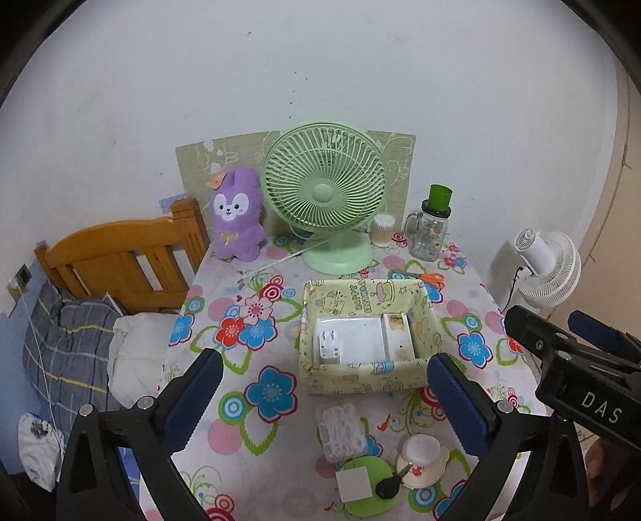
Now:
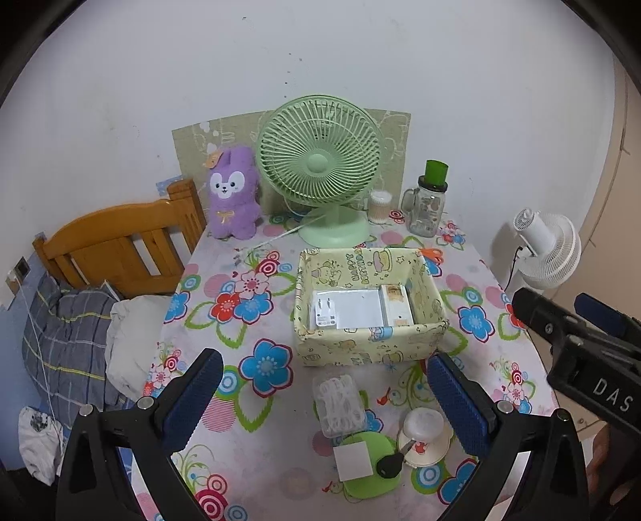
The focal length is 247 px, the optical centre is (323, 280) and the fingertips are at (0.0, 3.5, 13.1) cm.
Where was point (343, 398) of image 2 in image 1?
[345, 425]
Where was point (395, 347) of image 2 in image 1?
[396, 378]
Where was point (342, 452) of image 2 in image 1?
[343, 476]
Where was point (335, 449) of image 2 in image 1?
[337, 473]
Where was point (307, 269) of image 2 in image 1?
[311, 299]
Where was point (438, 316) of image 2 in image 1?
[438, 349]
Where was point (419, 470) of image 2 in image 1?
[416, 491]
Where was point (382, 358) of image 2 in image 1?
[383, 387]
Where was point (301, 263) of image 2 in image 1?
[305, 294]
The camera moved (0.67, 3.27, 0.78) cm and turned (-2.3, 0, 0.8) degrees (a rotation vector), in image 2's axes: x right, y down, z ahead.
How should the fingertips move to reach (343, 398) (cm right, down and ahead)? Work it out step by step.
In image 1: (345, 425)
Lens distortion: too large to triangulate
Depth ≈ 29.6 cm
Right of the camera ≈ 2.7 cm
Down from the camera ≈ 15.4 cm
Offset = (right, down, depth) − fingertips = (2.7, 15.4, 29.6) − (0.0, 3.5, 13.1) = (2.7, 11.9, 16.5) cm
Between the fingers? no
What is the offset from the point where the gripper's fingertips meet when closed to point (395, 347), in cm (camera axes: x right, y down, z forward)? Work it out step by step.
In image 1: (396, 378)
Lens distortion: too large to triangulate
Depth ≈ 30.6 cm
Right of the camera ≈ 9.5 cm
Down from the camera ≈ 8.8 cm
Offset = (right, down, depth) − fingertips = (9.5, 8.8, 30.6) − (0.0, 3.5, 13.1) = (9.5, 5.3, 17.5) cm
Between the fingers? no
